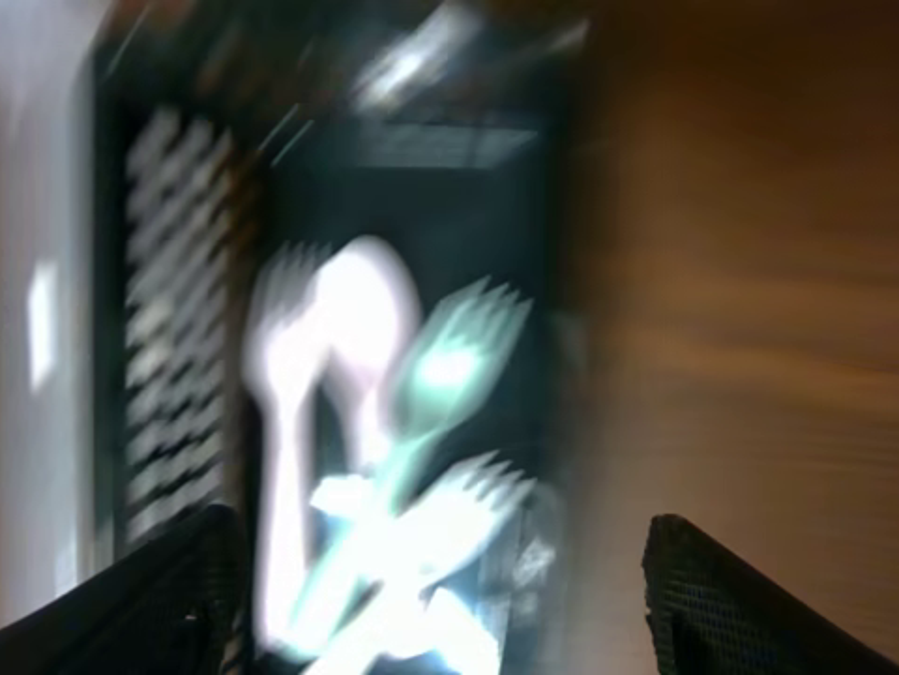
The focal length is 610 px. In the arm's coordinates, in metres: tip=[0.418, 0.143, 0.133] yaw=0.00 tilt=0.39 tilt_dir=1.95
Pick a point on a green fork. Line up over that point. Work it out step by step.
Green fork: at (448, 377)
Spot straight below the gripper: (499, 401)
Gap right in the image ≈ -0.019 m
Gap up in the image ≈ 0.009 m
Image right, in the arm's axes = (cos(yaw), sin(yaw)) = (cos(0.00), sin(0.00)) = (1.000, 0.000)
Image up, in the arm's axes = (-sin(yaw), cos(yaw)) = (0.000, 1.000)
Move = gap right × image right + gap up × image up = -0.019 × (1.000, 0.000) + 0.009 × (0.000, 1.000) = (-0.019, 0.009) m
Goal = tip + move = (0.418, 0.143) + (-0.019, 0.009) = (0.399, 0.152) m
Distance to move = √((-0.019)² + 0.009²) = 0.021 m
Already lined up (within 0.02 m)? 0.021 ≥ 0.02, so no
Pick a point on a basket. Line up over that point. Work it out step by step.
Basket: at (158, 338)
Spot straight below the gripper: (499, 401)
Gap right in the image ≈ -0.103 m
Gap up in the image ≈ 0.027 m
Image right, in the arm's axes = (cos(yaw), sin(yaw)) = (cos(0.00), sin(0.00)) = (1.000, 0.000)
Image up, in the arm's axes = (-sin(yaw), cos(yaw)) = (0.000, 1.000)
Move = gap right × image right + gap up × image up = -0.103 × (1.000, 0.000) + 0.027 × (0.000, 1.000) = (-0.103, 0.027) m
Goal = tip + move = (0.418, 0.143) + (-0.103, 0.027) = (0.315, 0.170) m
Distance to move = √((-0.103)² + 0.027²) = 0.106 m
Already lined up (within 0.02 m)? 0.106 ≥ 0.02, so no
